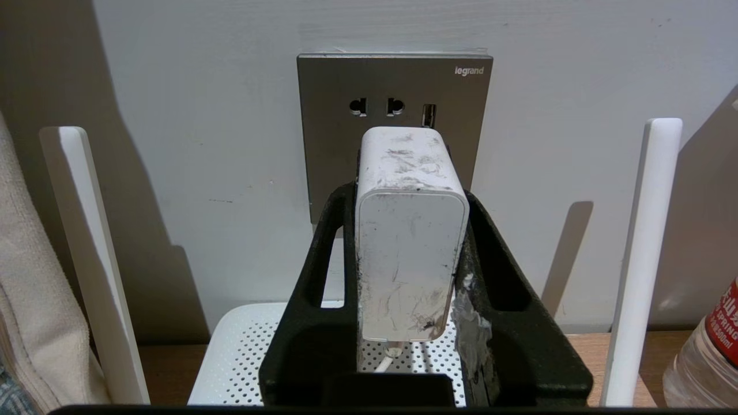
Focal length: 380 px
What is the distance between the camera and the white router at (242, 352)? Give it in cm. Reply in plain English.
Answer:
From the lens, the white router at (242, 352) is about 21.3 cm away.
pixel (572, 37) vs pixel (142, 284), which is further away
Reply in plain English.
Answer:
As for pixel (572, 37) and pixel (142, 284), the farther away is pixel (142, 284).
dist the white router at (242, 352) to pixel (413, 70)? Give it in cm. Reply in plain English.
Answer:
The direct distance between the white router at (242, 352) and pixel (413, 70) works out to 17.7 cm.
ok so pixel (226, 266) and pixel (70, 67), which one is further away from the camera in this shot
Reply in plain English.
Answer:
Between pixel (226, 266) and pixel (70, 67), the more distant from the lens is pixel (226, 266).
